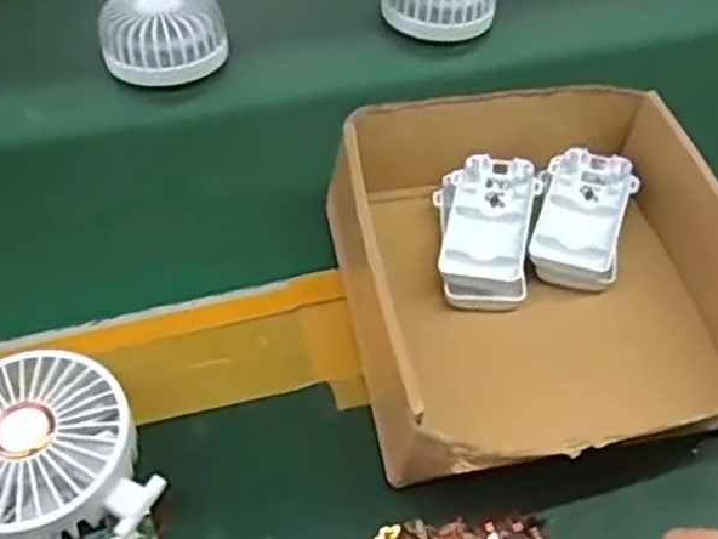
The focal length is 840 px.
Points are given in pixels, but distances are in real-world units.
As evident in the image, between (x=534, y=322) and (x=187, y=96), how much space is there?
1.031ft

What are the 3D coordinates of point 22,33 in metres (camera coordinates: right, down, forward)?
(-0.250, -0.175, 0.632)

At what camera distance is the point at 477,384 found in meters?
0.439

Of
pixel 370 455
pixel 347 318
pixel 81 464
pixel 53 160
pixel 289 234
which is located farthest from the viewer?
pixel 289 234

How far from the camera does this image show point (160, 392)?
1.409 feet

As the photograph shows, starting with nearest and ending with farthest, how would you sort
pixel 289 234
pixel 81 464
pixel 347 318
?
1. pixel 81 464
2. pixel 347 318
3. pixel 289 234

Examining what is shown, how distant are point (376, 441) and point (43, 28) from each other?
1.377 feet

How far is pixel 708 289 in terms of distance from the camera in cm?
45.1

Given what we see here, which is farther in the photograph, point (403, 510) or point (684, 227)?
point (684, 227)

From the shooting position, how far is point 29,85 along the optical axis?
597 mm

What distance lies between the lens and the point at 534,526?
39.2 cm

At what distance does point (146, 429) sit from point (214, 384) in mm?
41

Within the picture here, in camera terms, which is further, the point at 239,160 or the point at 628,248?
the point at 239,160

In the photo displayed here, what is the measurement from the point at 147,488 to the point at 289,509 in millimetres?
67

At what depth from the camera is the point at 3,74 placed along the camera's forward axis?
0.601m

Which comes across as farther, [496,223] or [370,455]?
[496,223]

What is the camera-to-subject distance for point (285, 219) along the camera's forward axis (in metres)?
0.653

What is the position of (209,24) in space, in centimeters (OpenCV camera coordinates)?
(-10.6, -17.4, 59.9)

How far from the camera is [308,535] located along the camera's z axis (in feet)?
1.285

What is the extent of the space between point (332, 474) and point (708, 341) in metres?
0.219

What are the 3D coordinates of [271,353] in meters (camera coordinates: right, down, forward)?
(-0.047, 0.045, 0.449)

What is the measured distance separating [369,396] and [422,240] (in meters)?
0.101

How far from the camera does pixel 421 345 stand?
0.446m
